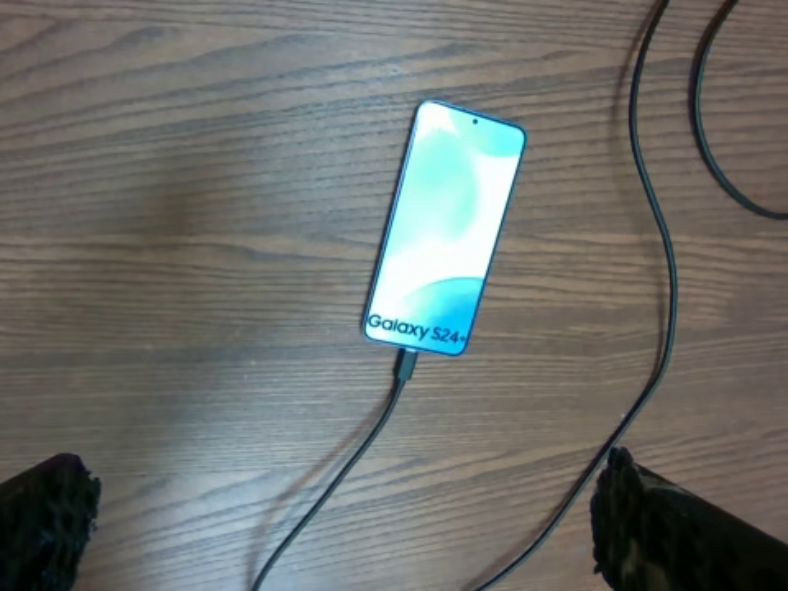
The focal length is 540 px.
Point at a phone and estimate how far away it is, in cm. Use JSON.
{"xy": [445, 225], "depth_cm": 34.9}
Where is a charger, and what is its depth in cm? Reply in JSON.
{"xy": [403, 365], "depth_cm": 36.7}
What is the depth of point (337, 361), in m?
0.365
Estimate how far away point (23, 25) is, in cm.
29.1
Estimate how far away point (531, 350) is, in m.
0.389
